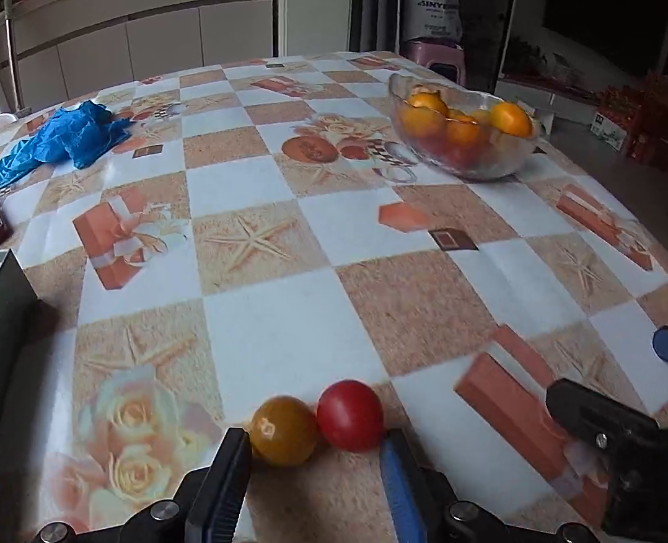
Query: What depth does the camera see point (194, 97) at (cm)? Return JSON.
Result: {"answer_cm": 39.4}
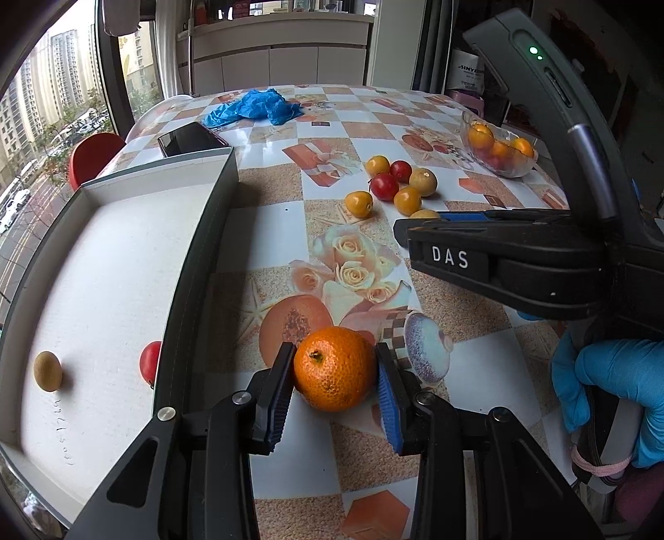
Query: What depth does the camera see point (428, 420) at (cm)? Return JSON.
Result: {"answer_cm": 6.7}
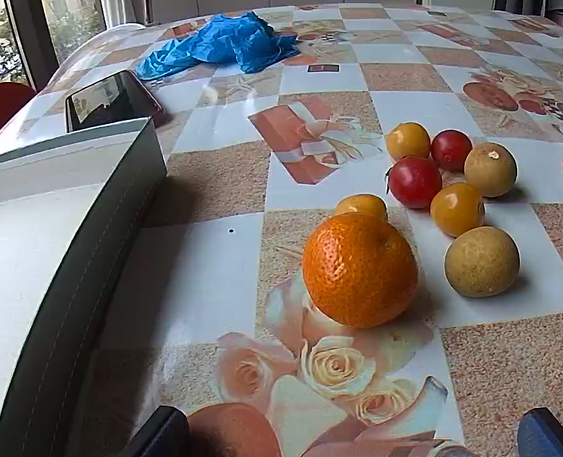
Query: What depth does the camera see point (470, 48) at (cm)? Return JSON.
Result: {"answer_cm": 35.8}
